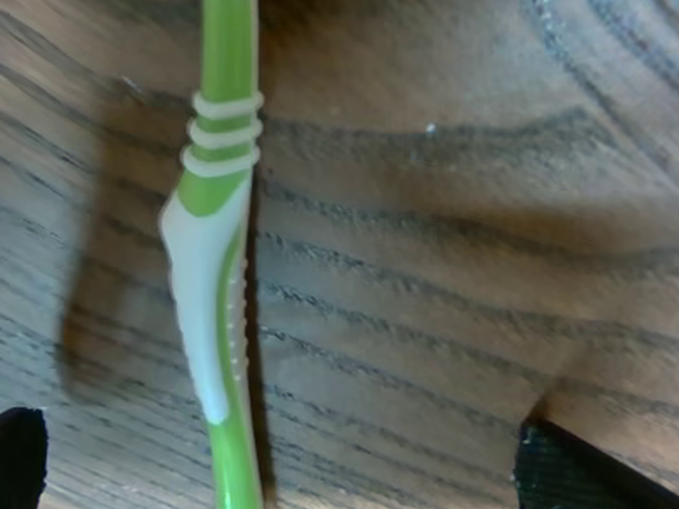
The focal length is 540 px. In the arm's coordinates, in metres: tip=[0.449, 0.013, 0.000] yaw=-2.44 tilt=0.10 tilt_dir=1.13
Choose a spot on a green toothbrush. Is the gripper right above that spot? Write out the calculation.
Green toothbrush: pixel (204, 214)
Where the gripper would land: (278, 398)
Offset right in the picture: about -0.011 m
Offset up in the picture: about 0.041 m
Picture right, in the arm's axes = (cos(yaw), sin(yaw)) = (cos(-2.44), sin(-2.44)) = (-0.764, -0.645)
Picture up, in the arm's axes = (-sin(yaw), cos(yaw)) = (0.645, -0.764)
Move = offset right * picture right + offset up * picture up = -0.011 * (-0.764, -0.645) + 0.041 * (0.645, -0.764) = (0.035, -0.024) m
Goal = tip + move = (0.449, 0.013) + (0.035, -0.024) = (0.484, -0.011) m
Length of the move = sqrt(0.035^2 + (-0.024)^2) = 0.042 m
Lined up (within 0.02 m)? 0.042 >= 0.02, so no
